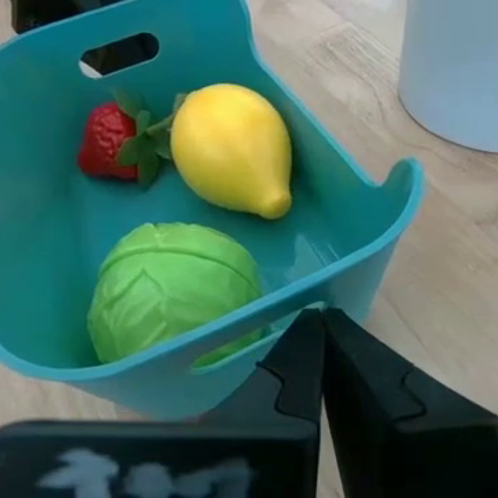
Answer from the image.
> If the arms must not cross, with one working from the image's left and the other from its right, which object goes to the left arm, the small red strawberry located at (126, 143) or the yellow lemon?
the small red strawberry
> For the small red strawberry located at (126, 143) and the lime-green fruit located at (179, 271) to be equally far from the camera by moving only the small red strawberry located at (126, 143), should the small red strawberry located at (126, 143) go away from the camera or toward the camera?
toward the camera
> If the image is revealed gradually from the bottom up, which of the small red strawberry located at (126, 143) or the lime-green fruit located at (179, 271) appears last?
the small red strawberry
> Scanning the photo from the right edge inward, does the small red strawberry located at (126, 143) show up later than the yellow lemon?
yes
> If the camera may only move in a straight line, which of the small red strawberry located at (126, 143) or the lime-green fruit located at (179, 271) is the longer trip to bump?
the small red strawberry
